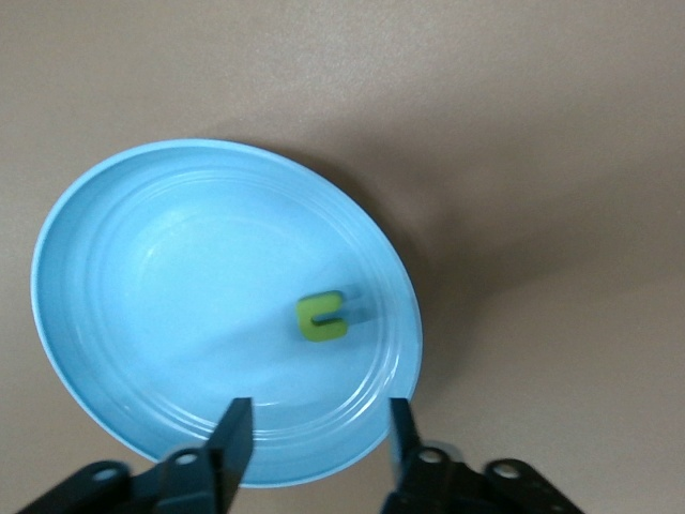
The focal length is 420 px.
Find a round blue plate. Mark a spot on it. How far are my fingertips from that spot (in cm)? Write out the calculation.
Where the fingertips would meet: pixel (319, 418), depth ~ 16.4 cm
Round blue plate: pixel (118, 236), depth ~ 21.3 cm
Forward = object depth - fingertip depth = 21.3 - 16.4 = 4.9 cm
Right of the fingertips ~ -10.7 cm
Down from the fingertips ~ -7.5 cm
Distance = sqrt(forward**2 + right**2 + down**2) = sqrt(4.9**2 + (-10.7)**2 + (-7.5)**2) = 14.0 cm
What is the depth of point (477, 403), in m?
0.24
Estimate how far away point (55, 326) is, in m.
0.22
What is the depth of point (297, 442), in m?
0.24
